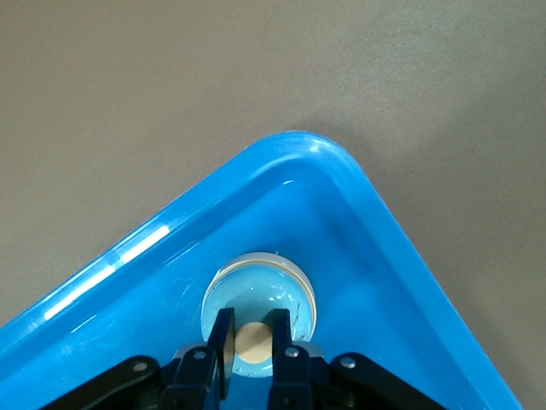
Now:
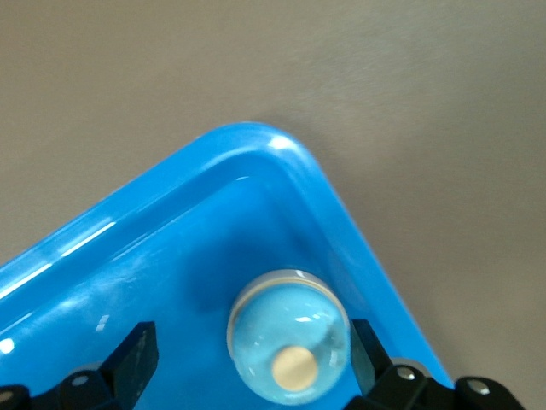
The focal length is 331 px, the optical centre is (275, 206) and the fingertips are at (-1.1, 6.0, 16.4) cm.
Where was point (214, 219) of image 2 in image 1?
[262, 220]
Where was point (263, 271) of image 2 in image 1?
[306, 262]
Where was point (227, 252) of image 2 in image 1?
[274, 250]
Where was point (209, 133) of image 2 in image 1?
[256, 143]
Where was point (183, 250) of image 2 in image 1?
[235, 249]
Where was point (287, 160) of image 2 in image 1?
[330, 164]
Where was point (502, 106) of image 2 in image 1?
out of view
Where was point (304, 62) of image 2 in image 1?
[344, 67]
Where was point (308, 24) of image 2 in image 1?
[347, 28]
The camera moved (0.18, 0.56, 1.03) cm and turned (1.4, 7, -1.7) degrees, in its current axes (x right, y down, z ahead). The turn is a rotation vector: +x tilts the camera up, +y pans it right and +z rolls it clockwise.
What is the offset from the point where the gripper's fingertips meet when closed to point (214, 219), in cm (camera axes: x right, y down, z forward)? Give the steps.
In image 1: (262, 220)
Lens distortion: small
Without the rotation = (262, 220) rotated by (-1.4, -7, 1.7) degrees = (221, 227)
Disparity in y = 227 - 219 = 8 px, too small to triangulate
Estimated depth ≈ 17.9 cm
Right of the camera = (x - centre x) * depth / focal length = (214 - 275) * 17.9 / 331 = -3.3 cm
Down from the camera = (y - centre y) * depth / focal length = (219 - 206) * 17.9 / 331 = 0.7 cm
From the fingertips = (right, down, depth) - fingertips = (-3.3, 0.7, 17.9) - (-1.1, 6.0, 16.4) = (-2.2, -5.3, 1.5) cm
If I closed now, would that point be between the fingertips? no
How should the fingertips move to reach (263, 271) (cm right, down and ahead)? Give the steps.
In image 1: (306, 262)
Lens distortion: small
Without the rotation = (306, 262) rotated by (-1.4, -7, 1.7) degrees = (264, 270)
Disparity in x = 264 - 263 = 1 px, too small to triangulate
Estimated depth ≈ 18.3 cm
Right of the camera = (x - centre x) * depth / focal length = (263 - 275) * 18.3 / 331 = -0.7 cm
Down from the camera = (y - centre y) * depth / focal length = (271 - 206) * 18.3 / 331 = 3.6 cm
From the fingertips = (right, down, depth) - fingertips = (-0.7, 3.6, 18.3) - (-1.1, 6.0, 16.4) = (0.4, -2.4, 1.9) cm
If I closed now, would that point be between the fingertips? no
